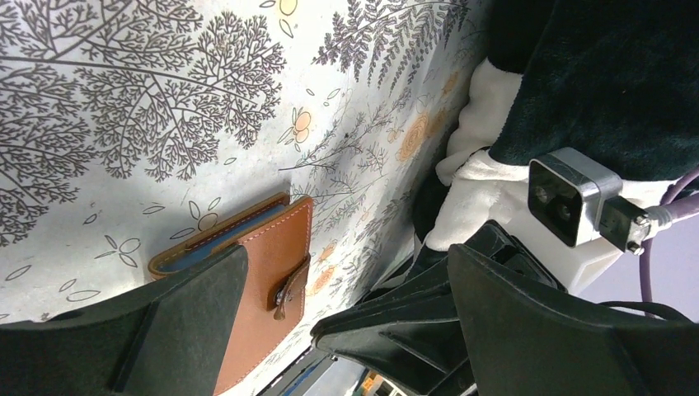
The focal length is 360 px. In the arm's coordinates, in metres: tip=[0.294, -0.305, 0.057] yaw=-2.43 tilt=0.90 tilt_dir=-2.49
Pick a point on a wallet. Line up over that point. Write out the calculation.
Wallet: pixel (268, 228)
Where the gripper would land: (265, 189)
Error right in the picture ≈ -0.013 m
Error up in the picture ≈ -0.003 m
Picture right, in the arm's axes = (cos(yaw), sin(yaw)) = (cos(-2.43), sin(-2.43)) = (-0.757, -0.653)
Picture up, in the arm's axes = (-sin(yaw), cos(yaw)) = (0.653, -0.757)
Move = error right * picture right + error up * picture up = -0.013 * (-0.757, -0.653) + (-0.003) * (0.653, -0.757) = (0.008, 0.011) m
New position = tip + move = (0.294, -0.305) + (0.008, 0.011) = (0.302, -0.294) m
Length of the move = sqrt(0.008^2 + 0.011^2) = 0.014 m
Lined up before moving (within 0.02 m)? 0.014 < 0.02, so yes
